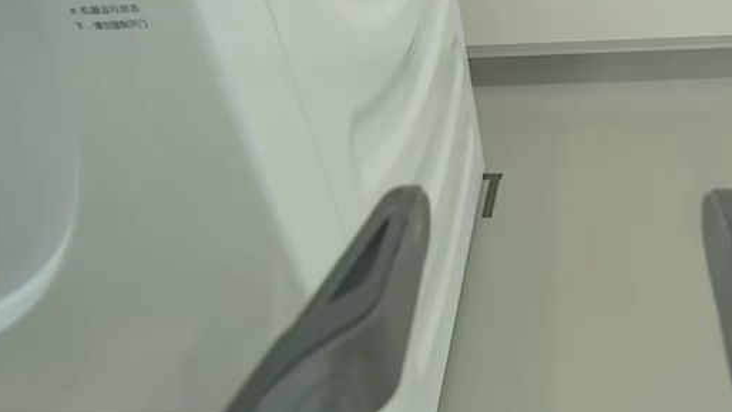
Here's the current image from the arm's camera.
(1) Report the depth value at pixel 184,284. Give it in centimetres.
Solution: Around 38.3 cm.
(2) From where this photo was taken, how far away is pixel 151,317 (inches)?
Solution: I'd estimate 16.0 in.
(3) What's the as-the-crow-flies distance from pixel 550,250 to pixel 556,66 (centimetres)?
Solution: I'd say 41.0 cm.
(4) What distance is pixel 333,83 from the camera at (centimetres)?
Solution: Around 39.8 cm.
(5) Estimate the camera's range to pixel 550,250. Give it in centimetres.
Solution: Its depth is about 73.9 cm.
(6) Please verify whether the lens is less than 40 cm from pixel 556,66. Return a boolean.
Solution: false
